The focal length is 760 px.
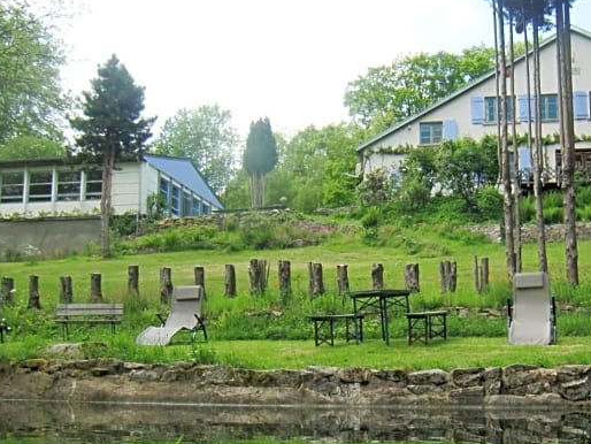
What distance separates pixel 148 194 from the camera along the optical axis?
36520 mm

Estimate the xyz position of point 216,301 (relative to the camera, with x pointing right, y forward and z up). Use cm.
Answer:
(-158, 1541, -163)

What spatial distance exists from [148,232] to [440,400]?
25.5 metres

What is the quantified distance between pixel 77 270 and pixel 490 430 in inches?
792

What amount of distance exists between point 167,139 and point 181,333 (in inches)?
2508

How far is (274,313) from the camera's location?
14.6 meters

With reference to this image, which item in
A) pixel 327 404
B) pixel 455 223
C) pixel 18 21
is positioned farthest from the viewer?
pixel 18 21

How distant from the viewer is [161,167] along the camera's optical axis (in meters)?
39.5

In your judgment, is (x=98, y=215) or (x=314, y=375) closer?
(x=314, y=375)

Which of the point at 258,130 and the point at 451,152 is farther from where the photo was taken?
the point at 258,130

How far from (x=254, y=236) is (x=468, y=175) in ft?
29.7

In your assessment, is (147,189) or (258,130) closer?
(147,189)

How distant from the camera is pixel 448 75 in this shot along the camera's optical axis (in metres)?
53.8

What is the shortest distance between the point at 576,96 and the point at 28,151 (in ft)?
113

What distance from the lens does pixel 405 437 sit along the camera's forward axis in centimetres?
655

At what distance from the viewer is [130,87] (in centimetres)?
3482

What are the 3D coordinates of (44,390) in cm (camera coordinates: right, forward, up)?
(-339, 1037, -229)

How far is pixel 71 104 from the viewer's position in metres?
52.5

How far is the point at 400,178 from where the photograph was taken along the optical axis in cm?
3302

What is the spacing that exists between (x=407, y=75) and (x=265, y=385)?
4833 cm

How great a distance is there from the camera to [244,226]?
31584 millimetres

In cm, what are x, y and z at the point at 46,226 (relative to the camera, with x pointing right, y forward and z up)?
(-1114, 3506, -24)

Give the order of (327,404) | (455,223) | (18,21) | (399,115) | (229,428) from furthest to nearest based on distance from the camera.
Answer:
(399,115) > (18,21) > (455,223) > (327,404) > (229,428)
